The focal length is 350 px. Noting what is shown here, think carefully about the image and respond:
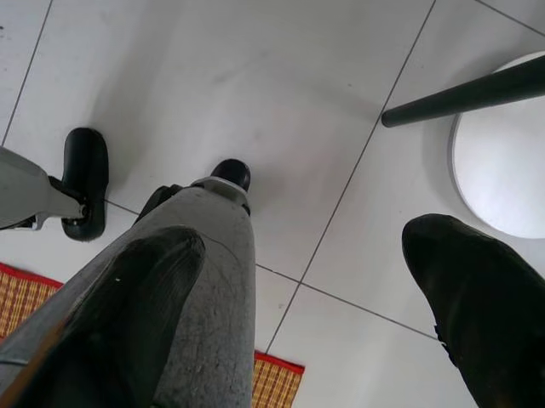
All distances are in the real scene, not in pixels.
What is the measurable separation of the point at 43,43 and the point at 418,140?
0.658 metres

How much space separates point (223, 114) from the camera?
592mm

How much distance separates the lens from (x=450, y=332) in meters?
0.076

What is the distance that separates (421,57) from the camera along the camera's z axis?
58.3 cm

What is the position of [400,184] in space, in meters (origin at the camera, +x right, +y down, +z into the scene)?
(0.234, -0.028, 0.617)

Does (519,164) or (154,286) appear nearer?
(154,286)

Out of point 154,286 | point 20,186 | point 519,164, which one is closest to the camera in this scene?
point 154,286

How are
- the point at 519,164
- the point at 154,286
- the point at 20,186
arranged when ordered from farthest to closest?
the point at 519,164 → the point at 20,186 → the point at 154,286

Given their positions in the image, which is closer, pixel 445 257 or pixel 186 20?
pixel 445 257

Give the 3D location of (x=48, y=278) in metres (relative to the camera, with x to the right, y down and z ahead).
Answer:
(-0.400, 0.142, 0.615)

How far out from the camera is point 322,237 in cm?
62.8

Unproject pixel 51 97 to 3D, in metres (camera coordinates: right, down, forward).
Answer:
(-0.370, -0.173, 0.578)

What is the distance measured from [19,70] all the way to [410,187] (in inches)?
27.49

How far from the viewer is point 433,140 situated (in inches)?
23.96

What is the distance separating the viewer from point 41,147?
23.08 inches

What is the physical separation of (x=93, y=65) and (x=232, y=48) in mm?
234

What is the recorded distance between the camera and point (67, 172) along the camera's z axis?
564 millimetres

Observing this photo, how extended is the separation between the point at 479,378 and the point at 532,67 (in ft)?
0.738

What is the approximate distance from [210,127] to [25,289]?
17.28 inches

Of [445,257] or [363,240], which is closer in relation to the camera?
[445,257]

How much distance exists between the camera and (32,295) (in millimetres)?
612

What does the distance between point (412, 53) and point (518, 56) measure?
0.187 meters

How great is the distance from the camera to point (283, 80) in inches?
23.16
